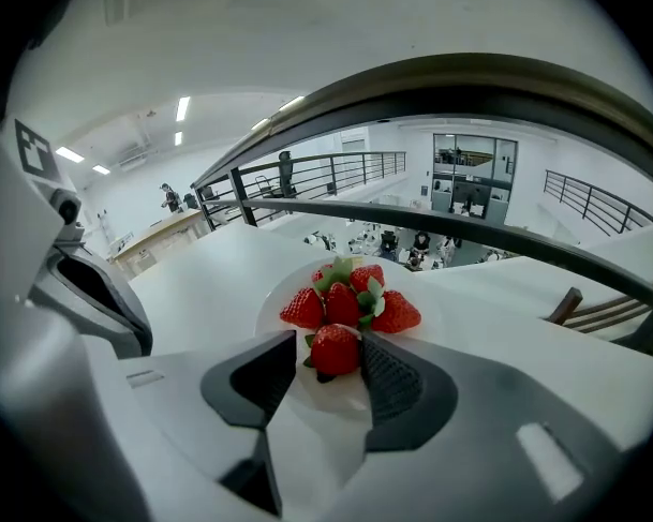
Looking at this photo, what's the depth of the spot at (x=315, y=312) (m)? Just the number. 0.127
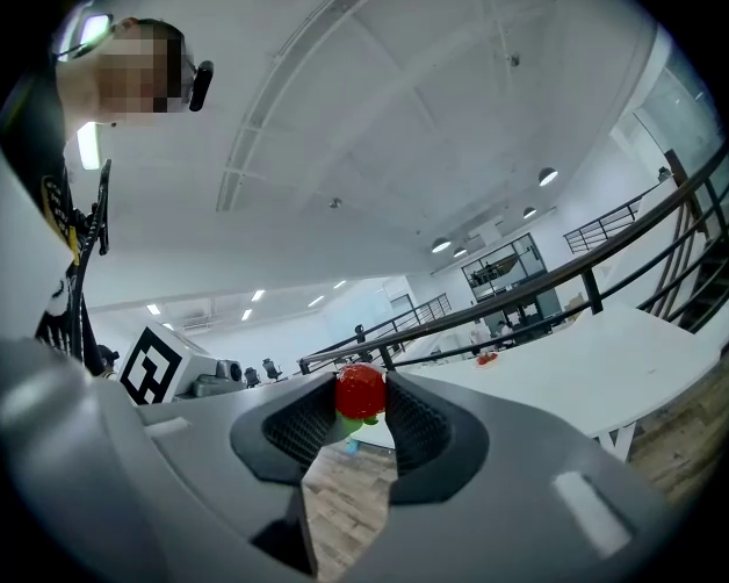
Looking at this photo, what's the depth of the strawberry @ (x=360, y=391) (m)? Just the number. 0.103
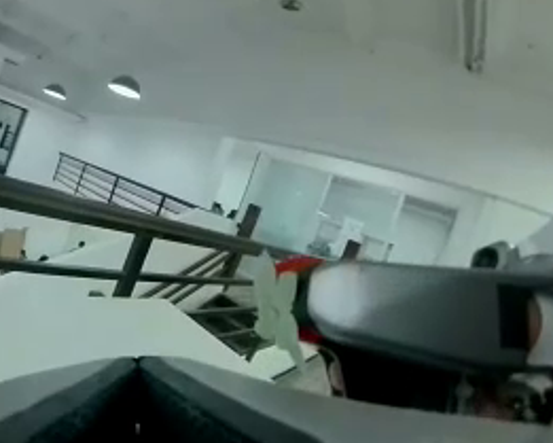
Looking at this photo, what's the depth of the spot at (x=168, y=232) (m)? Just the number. 1.125
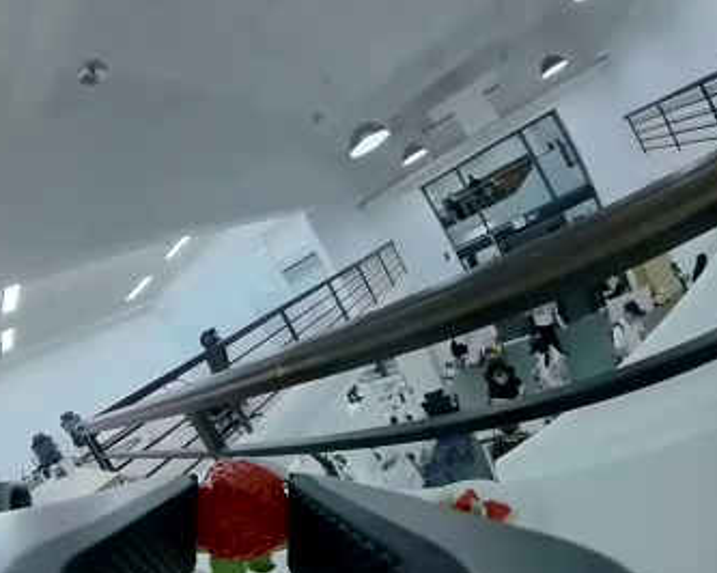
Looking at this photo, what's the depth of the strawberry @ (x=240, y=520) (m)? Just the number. 0.083
